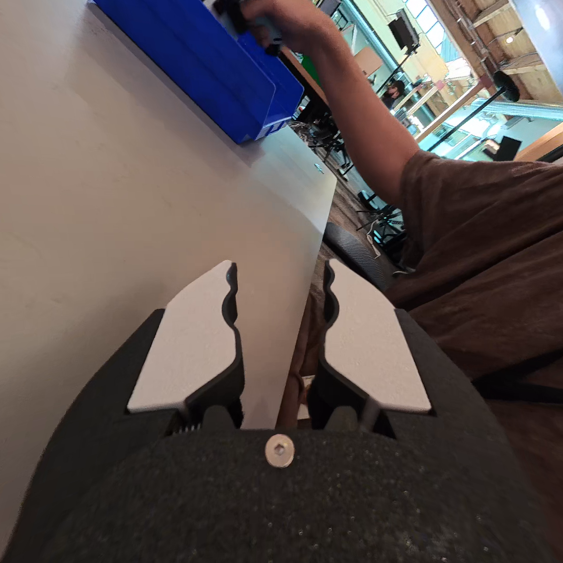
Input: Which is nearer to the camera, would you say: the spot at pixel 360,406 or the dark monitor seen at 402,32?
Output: the spot at pixel 360,406
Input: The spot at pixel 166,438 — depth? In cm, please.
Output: 5.1 cm
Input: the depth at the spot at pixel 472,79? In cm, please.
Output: 490.9 cm
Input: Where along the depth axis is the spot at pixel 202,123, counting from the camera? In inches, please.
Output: 14.3 in
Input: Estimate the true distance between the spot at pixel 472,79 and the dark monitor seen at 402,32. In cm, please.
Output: 454.5 cm
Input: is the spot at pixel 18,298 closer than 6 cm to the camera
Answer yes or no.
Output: no
